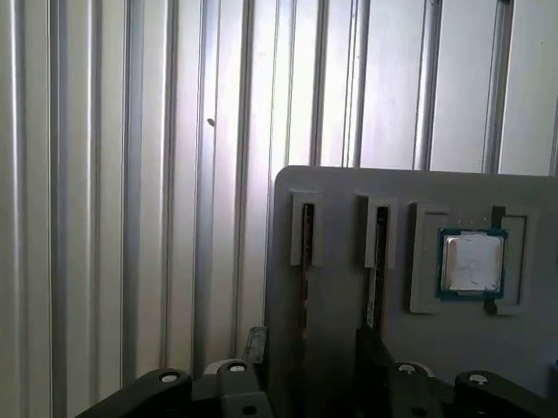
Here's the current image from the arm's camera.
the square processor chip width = 3.4 centimeters
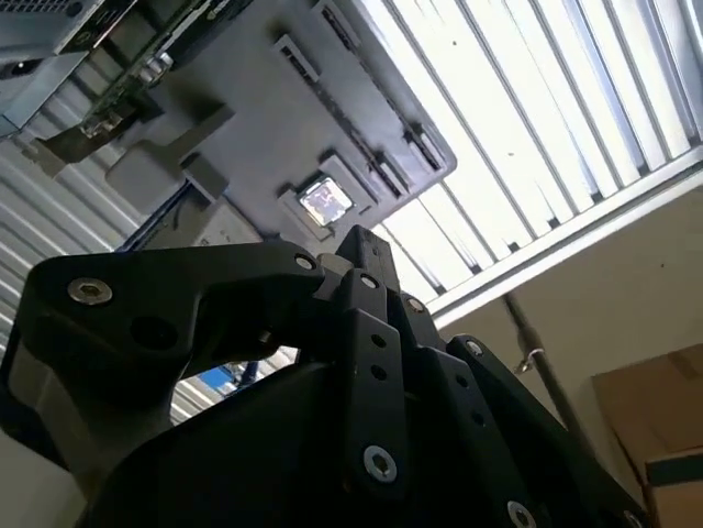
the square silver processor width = 3.5 centimeters
